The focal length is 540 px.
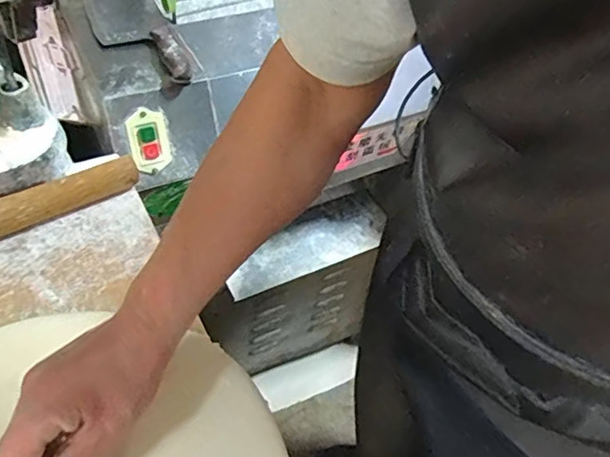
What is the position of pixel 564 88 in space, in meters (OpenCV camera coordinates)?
(0.110, -0.061, 0.235)

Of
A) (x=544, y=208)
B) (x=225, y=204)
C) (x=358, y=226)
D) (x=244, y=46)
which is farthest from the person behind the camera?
(x=358, y=226)

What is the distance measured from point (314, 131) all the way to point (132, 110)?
334 mm

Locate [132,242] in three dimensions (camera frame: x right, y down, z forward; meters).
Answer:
(-0.174, 0.013, 0.530)

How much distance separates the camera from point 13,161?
1.710ft

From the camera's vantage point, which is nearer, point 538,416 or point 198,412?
point 198,412

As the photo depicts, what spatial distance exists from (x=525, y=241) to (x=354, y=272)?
2.699 ft

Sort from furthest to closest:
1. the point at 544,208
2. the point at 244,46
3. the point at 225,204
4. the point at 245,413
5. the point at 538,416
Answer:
the point at 244,46 → the point at 538,416 → the point at 245,413 → the point at 225,204 → the point at 544,208

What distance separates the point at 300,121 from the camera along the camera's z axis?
39.6cm

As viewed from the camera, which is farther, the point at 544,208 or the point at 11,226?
the point at 11,226

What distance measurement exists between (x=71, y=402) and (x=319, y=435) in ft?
3.293

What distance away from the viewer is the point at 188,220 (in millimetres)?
391

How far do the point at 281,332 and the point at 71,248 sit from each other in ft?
2.352

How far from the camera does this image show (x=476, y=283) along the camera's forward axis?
0.367 metres

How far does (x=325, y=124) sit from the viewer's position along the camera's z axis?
399mm

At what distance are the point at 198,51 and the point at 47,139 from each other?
26.5cm

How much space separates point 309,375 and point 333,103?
3.379ft

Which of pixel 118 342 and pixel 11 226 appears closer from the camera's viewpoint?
pixel 118 342

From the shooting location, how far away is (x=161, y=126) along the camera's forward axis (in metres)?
0.660

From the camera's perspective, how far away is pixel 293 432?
4.104ft

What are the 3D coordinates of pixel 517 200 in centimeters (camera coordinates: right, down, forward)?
(10.5, -1.5, 28.0)

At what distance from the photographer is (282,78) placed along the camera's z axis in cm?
39.8

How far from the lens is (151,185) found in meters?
0.678
